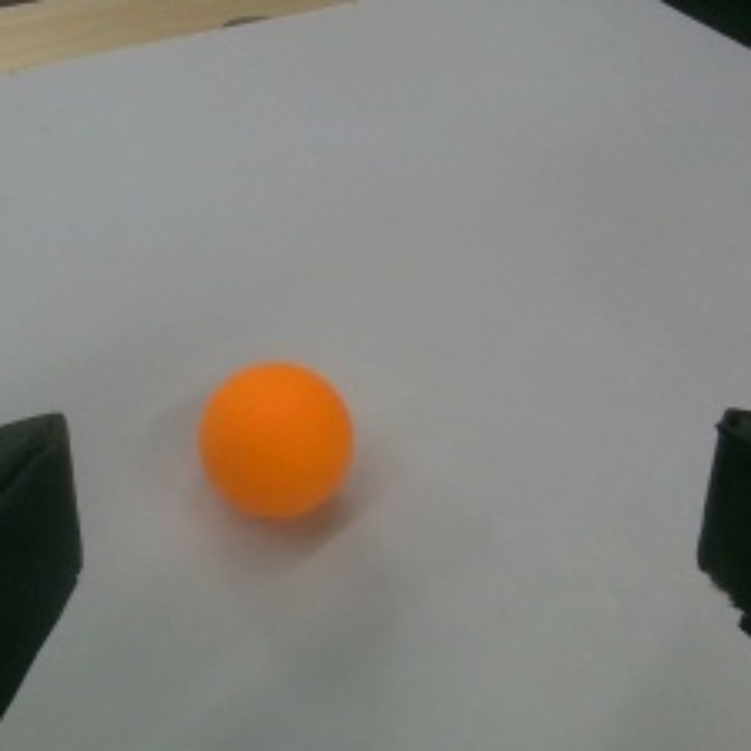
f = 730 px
Measured across, the ball comes to 3.8 centimeters.
